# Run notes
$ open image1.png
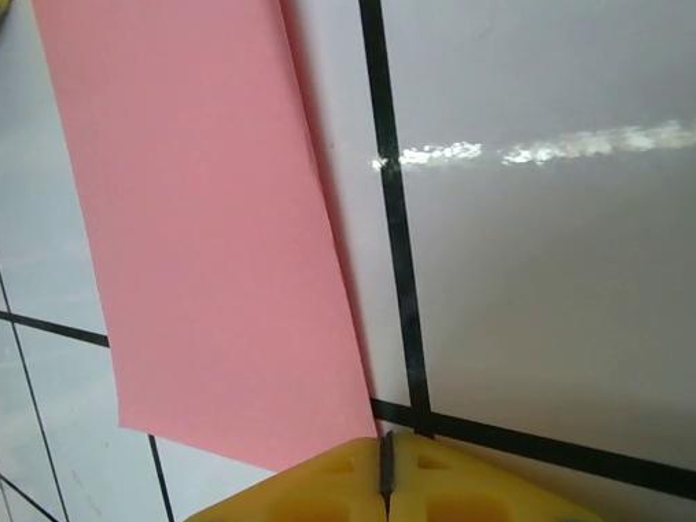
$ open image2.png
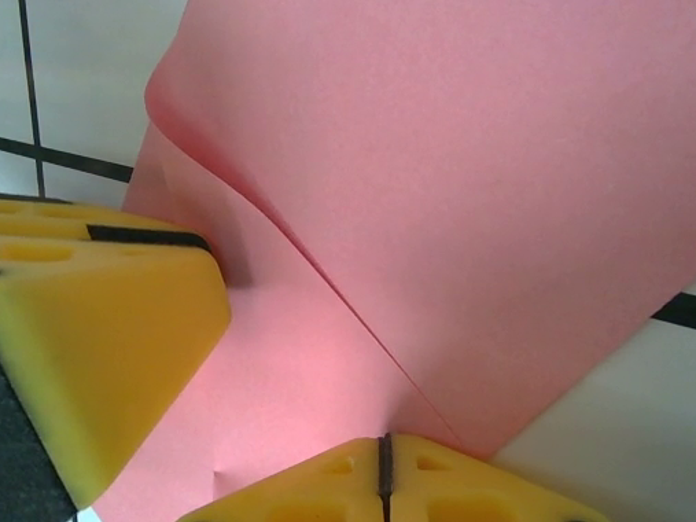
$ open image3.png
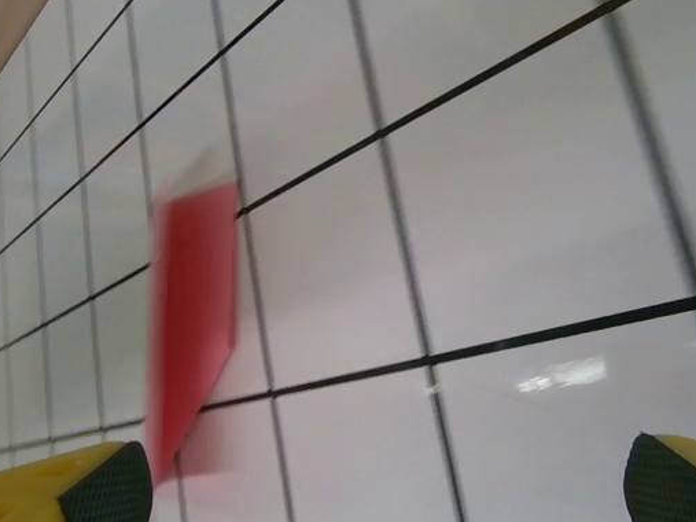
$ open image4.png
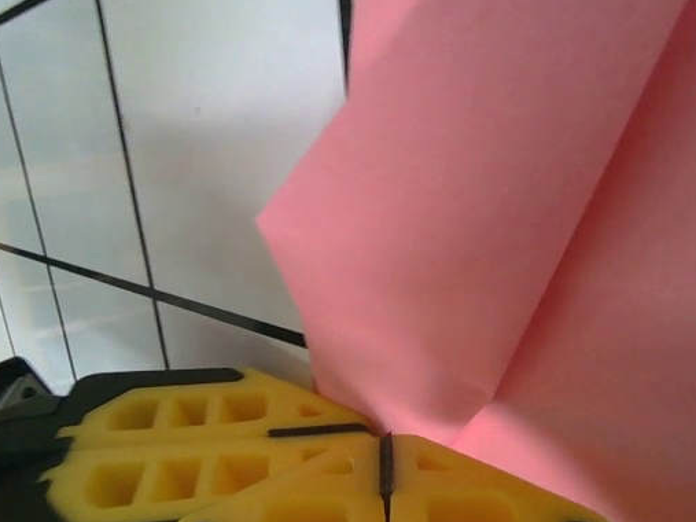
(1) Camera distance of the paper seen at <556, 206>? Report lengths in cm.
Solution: 8.2cm.
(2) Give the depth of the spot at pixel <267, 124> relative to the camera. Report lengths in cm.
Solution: 12.5cm.
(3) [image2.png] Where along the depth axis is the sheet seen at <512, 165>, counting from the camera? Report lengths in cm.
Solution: 7.1cm.
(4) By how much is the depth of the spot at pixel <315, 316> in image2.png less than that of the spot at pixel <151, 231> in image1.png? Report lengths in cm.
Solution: 2.8cm.
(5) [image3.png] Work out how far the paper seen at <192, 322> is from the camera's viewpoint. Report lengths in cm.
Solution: 33.2cm.
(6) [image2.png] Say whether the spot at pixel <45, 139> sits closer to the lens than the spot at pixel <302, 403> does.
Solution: Nope.
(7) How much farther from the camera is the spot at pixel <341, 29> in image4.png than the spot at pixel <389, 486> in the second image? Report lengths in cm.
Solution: 3.2cm.
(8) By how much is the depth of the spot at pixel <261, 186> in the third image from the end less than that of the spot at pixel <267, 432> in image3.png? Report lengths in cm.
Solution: 18.0cm.
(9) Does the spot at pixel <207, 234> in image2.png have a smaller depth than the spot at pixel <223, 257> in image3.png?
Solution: Yep.
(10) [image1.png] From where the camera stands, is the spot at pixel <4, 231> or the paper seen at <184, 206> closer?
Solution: The paper seen at <184, 206>.
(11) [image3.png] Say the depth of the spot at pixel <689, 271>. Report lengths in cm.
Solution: 15.5cm.
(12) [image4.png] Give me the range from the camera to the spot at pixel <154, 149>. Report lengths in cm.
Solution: 16.3cm.
